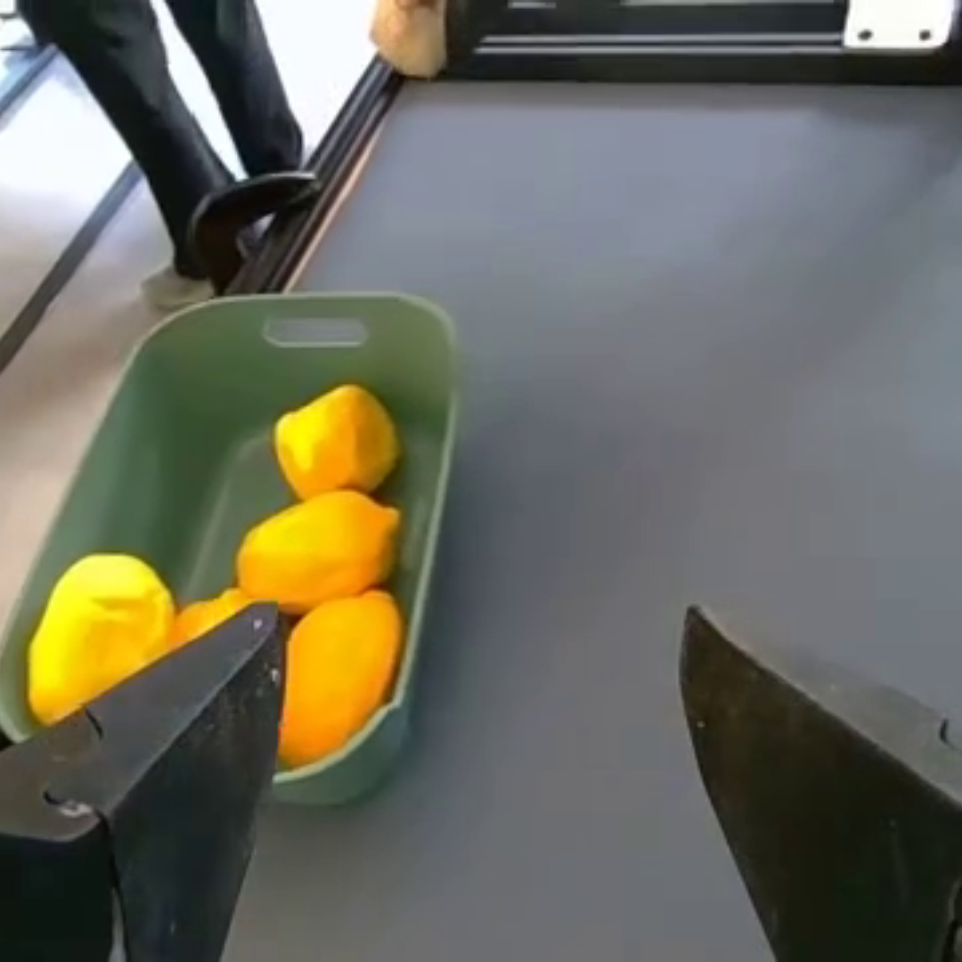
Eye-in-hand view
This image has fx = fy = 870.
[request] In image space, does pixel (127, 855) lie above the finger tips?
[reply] No.
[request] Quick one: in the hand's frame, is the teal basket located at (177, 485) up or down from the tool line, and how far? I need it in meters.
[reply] It's 0.080 meters down.
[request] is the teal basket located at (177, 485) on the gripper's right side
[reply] no
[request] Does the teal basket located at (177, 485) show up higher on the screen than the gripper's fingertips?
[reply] Yes.
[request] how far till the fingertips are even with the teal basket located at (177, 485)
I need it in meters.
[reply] About 0.282 meters along the axis.
